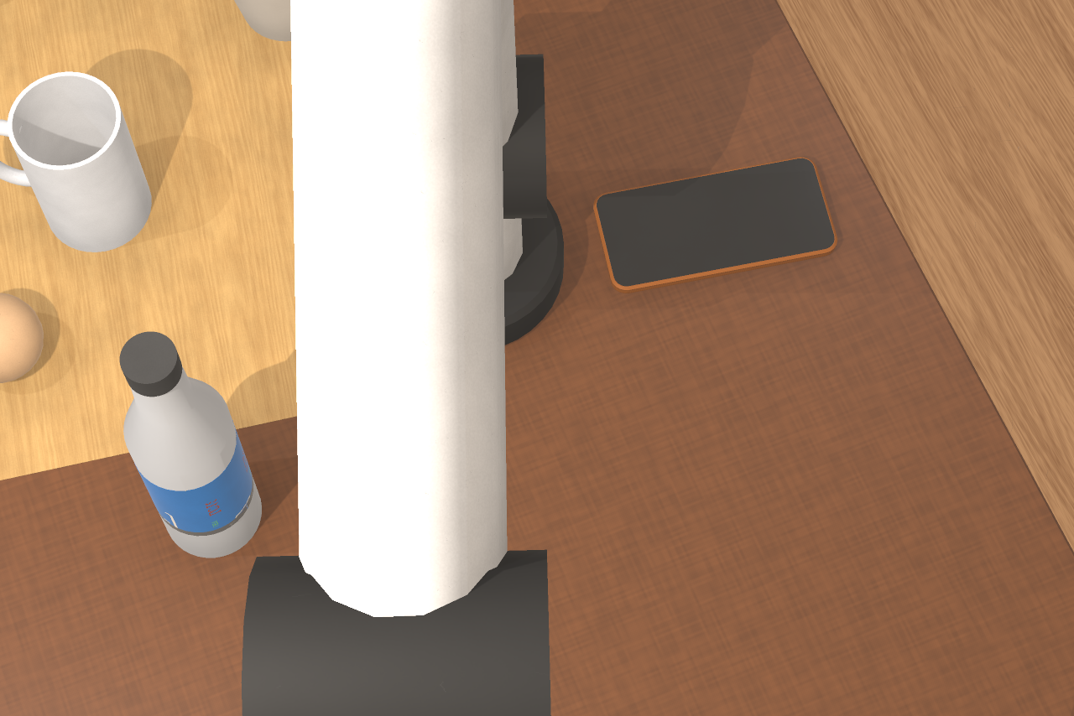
Given the phone at (714, 225) and the bottle at (187, 451), the farther one from the lens is the phone.
Pixel (49, 126) has a depth from the camera of 4.5 feet.
The photo places pixel (964, 123) at a depth of 8.2 feet.
